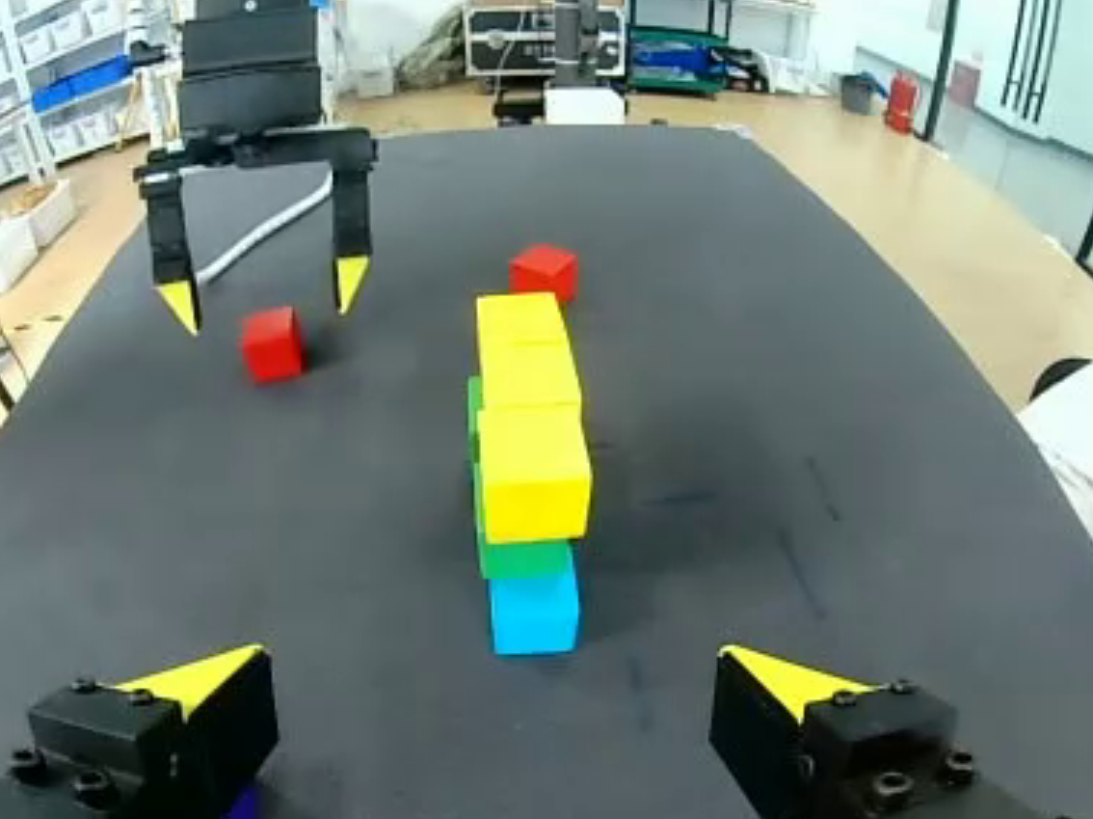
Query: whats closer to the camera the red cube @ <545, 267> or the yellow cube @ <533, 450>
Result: the yellow cube
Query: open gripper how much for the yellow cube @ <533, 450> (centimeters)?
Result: 3.0 centimeters, roughly.
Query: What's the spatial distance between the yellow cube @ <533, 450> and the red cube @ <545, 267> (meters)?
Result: It comes to 0.212 meters.
